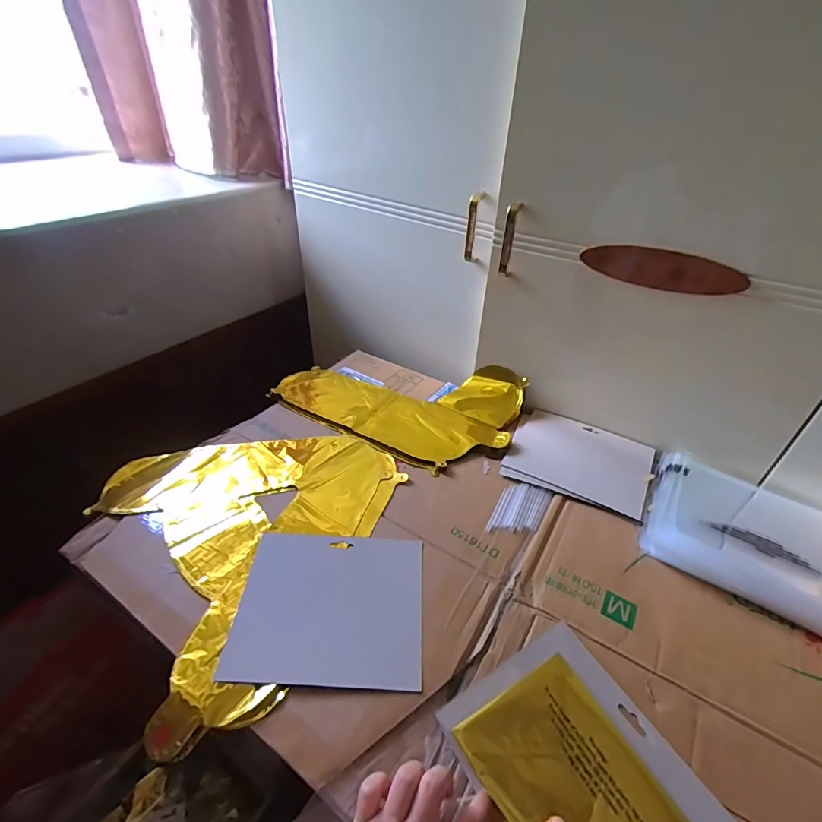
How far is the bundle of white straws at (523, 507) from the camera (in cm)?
58.2
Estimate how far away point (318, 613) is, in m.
0.469
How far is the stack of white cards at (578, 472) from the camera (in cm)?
66.1
